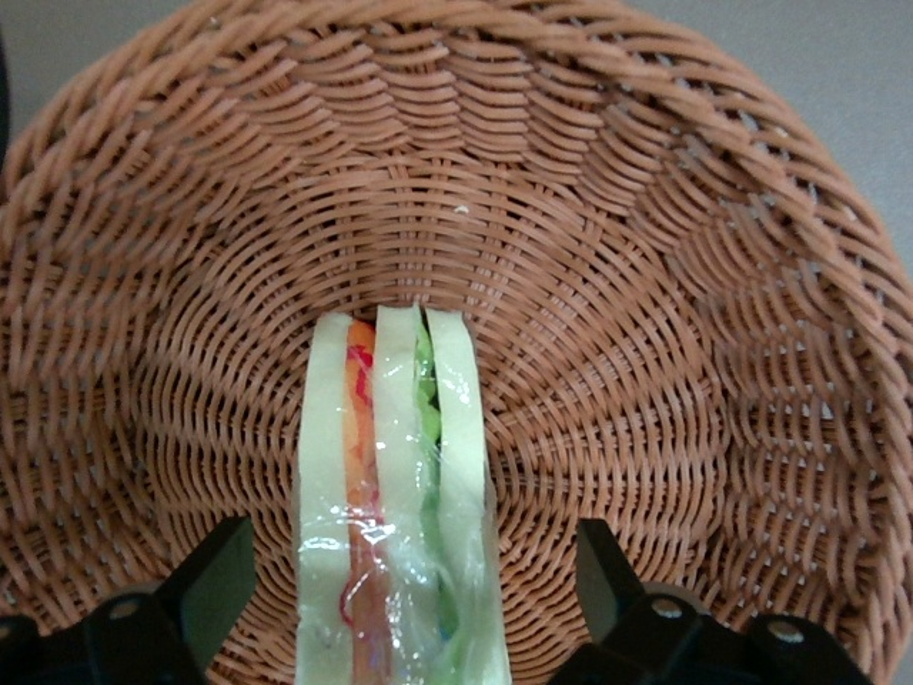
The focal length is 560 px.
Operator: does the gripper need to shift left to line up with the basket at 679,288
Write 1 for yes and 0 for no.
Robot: 0
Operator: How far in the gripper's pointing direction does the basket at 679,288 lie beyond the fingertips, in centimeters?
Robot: 3.0 centimeters.
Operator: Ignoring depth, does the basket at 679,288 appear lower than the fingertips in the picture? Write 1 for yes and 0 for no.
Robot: 0.
